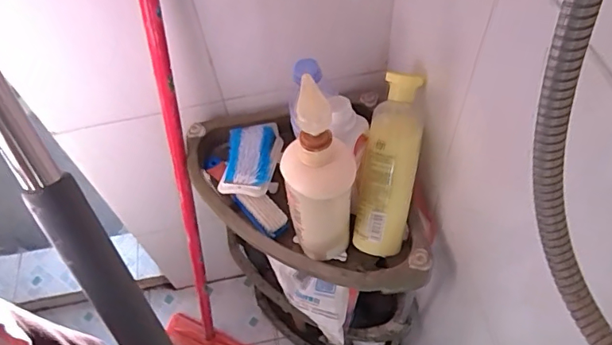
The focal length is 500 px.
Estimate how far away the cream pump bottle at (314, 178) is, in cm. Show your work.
Edge pixels: (304, 74), (344, 255)
Real size ≈ 20.5 cm
Size in the image = √((344 - 304)² + (255 - 74)²) = 185 px
Depth = focal length × real size / size in the image = 500 × 20.5 / 185 = 55.4 cm
